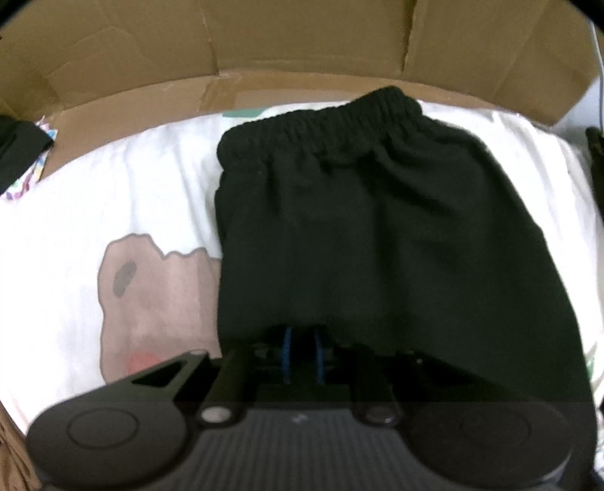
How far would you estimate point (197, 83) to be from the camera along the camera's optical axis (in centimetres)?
28.0

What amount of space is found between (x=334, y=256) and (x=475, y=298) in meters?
0.106

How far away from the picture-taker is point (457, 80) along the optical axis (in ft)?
0.729

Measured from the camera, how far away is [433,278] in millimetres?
169

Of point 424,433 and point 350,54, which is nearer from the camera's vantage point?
point 424,433

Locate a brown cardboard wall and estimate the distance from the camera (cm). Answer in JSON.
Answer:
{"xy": [264, 42], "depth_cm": 22.6}

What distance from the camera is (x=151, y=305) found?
189 mm

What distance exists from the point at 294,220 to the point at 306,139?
2.70 inches

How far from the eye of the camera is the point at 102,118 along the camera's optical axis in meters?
0.292

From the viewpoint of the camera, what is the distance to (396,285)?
16.8cm

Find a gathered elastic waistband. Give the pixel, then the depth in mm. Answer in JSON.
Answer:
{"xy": [321, 136], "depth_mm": 196}

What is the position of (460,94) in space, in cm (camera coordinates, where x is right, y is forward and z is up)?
(18.7, 23.8, 20.0)

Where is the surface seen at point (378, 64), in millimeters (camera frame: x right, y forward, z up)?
(84, 234, 219)

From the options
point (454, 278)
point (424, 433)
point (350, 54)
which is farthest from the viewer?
point (350, 54)

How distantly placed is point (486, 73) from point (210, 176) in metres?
0.312

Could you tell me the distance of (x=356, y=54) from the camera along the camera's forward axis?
22.9cm

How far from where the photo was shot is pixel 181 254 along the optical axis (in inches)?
7.77

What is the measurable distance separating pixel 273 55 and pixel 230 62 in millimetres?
55

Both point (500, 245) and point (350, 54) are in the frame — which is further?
point (350, 54)
